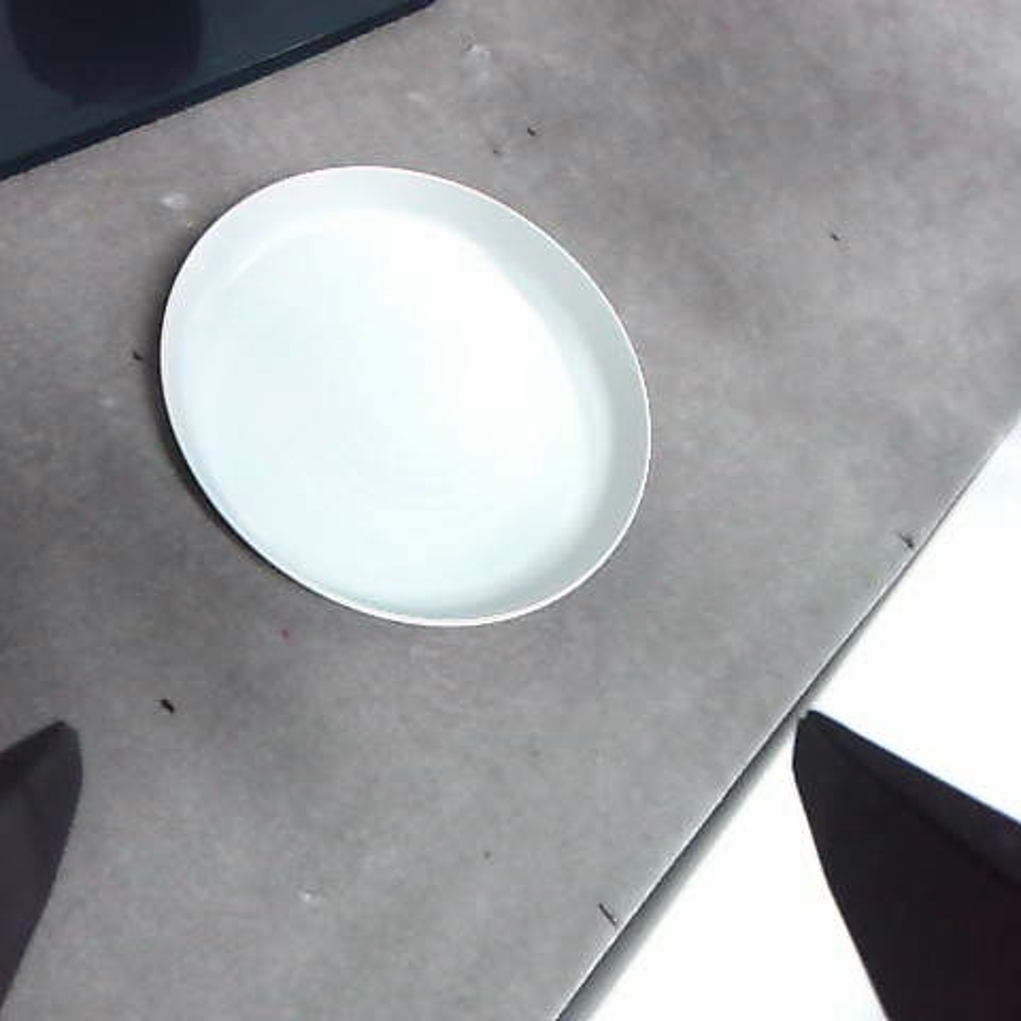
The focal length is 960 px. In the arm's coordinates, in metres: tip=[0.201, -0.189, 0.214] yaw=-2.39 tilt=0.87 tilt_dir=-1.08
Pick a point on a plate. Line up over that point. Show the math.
Plate: at (407, 392)
Where the gripper would land: (261, 899)
Gap right in the picture ≈ 0.039 m
Gap up in the picture ≈ 0.180 m
Picture right, in the arm's axes = (cos(yaw), sin(yaw)) = (cos(-2.39), sin(-2.39)) = (-0.731, -0.683)
Picture up, in the arm's axes = (-sin(yaw), cos(yaw)) = (0.683, -0.731)
Move = gap right · picture right + gap up · picture up = 0.039 · (-0.731, -0.683) + 0.180 · (0.683, -0.731) = (0.094, -0.158) m
Target = tip + move = (0.201, -0.189) + (0.094, -0.158) = (0.295, -0.347) m
Length of the move = √(0.094² + (-0.158)²) = 0.184 m
Lined up to begin with (within 0.02 m)? 0.184 ≥ 0.02, so no
